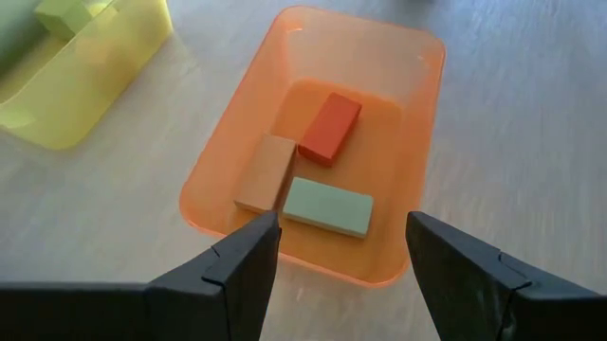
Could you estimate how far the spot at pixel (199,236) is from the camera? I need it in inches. 8.9 inches
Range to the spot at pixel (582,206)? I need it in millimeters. 236 millimeters
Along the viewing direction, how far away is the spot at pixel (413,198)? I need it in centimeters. 17.8 centimeters
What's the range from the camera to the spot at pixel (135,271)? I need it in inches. 8.4 inches
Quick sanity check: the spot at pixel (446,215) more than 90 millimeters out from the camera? yes
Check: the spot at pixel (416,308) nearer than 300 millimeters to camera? yes
